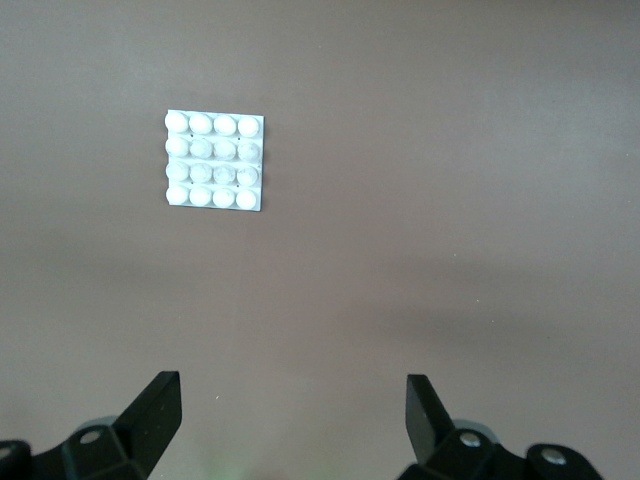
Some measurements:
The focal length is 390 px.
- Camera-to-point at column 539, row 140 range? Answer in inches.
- 20.3 in
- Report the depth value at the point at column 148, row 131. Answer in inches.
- 20.6 in
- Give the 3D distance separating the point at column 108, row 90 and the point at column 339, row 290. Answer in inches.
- 16.4 in
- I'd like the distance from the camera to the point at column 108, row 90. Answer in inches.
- 20.1 in
